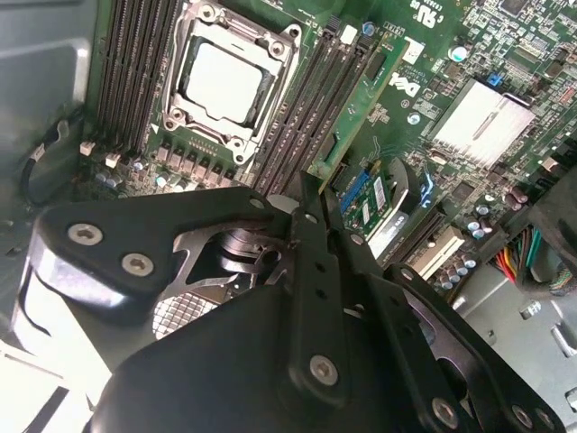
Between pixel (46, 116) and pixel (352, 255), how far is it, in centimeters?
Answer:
They're about 22.7 centimeters apart.
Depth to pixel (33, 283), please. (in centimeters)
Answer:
I'd estimate 7.4 centimeters.
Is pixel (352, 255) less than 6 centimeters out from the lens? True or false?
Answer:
False.
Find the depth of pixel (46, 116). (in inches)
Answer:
Close to 9.2 inches.
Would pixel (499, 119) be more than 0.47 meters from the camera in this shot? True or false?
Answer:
False.
